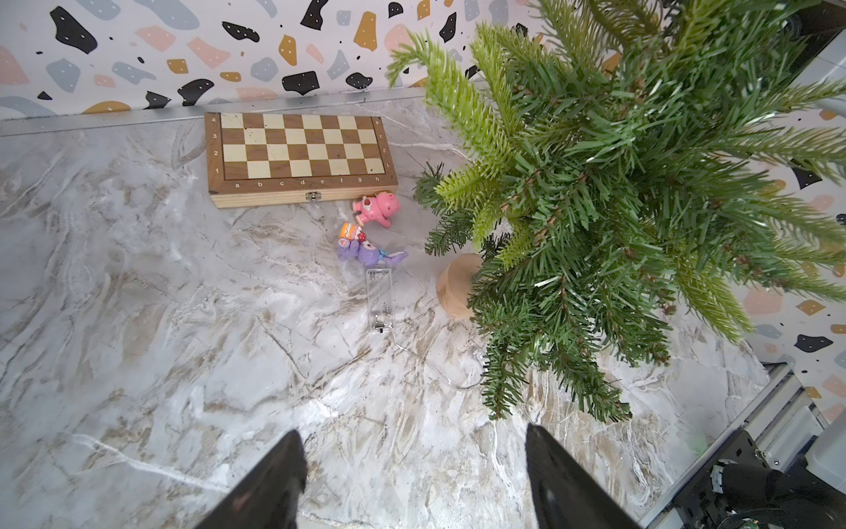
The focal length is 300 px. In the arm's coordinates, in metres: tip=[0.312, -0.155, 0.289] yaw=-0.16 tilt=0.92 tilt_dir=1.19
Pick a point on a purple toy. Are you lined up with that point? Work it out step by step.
Purple toy: pixel (365, 252)
Going straight down, the gripper lands at: (352, 426)
Offset right in the image ~ -0.002 m
Offset up in the image ~ 0.190 m
Image right, in the arm's axes = (cos(yaw), sin(yaw)) = (cos(-0.16), sin(-0.16)) = (0.987, -0.159)
Image up, in the arm's axes = (-sin(yaw), cos(yaw)) = (0.159, 0.987)
Move = offset right * image right + offset up * image up = -0.002 * (0.987, -0.159) + 0.190 * (0.159, 0.987) = (0.028, 0.188) m
Target = tip + move = (0.312, -0.155) + (0.028, 0.188) = (0.340, 0.033) m
Distance to move = sqrt(0.028**2 + 0.188**2) = 0.190 m
Lined up (within 0.02 m)? 0.190 >= 0.02, so no
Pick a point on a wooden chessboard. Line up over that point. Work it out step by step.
Wooden chessboard: pixel (280, 158)
Going straight down, the gripper lands at: (352, 426)
Offset right in the image ~ -0.123 m
Offset up in the image ~ 0.301 m
Image right, in the arm's axes = (cos(yaw), sin(yaw)) = (cos(-0.16), sin(-0.16)) = (0.987, -0.159)
Image up, in the arm's axes = (-sin(yaw), cos(yaw)) = (0.159, 0.987)
Move = offset right * image right + offset up * image up = -0.123 * (0.987, -0.159) + 0.301 * (0.159, 0.987) = (-0.074, 0.317) m
Target = tip + move = (0.312, -0.155) + (-0.074, 0.317) = (0.238, 0.162) m
Distance to move = sqrt((-0.074)**2 + 0.317**2) = 0.326 m
Lined up already (within 0.02 m)? 0.326 >= 0.02, so no
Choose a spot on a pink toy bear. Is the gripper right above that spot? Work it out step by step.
Pink toy bear: pixel (380, 206)
Going straight down, the gripper lands at: (352, 426)
Offset right in the image ~ 0.014 m
Offset up in the image ~ 0.261 m
Image right, in the arm's axes = (cos(yaw), sin(yaw)) = (cos(-0.16), sin(-0.16)) = (0.987, -0.159)
Image up, in the arm's axes = (-sin(yaw), cos(yaw)) = (0.159, 0.987)
Move = offset right * image right + offset up * image up = 0.014 * (0.987, -0.159) + 0.261 * (0.159, 0.987) = (0.055, 0.255) m
Target = tip + move = (0.312, -0.155) + (0.055, 0.255) = (0.367, 0.100) m
Distance to move = sqrt(0.055**2 + 0.255**2) = 0.261 m
Lined up (within 0.02 m)? 0.261 >= 0.02, so no
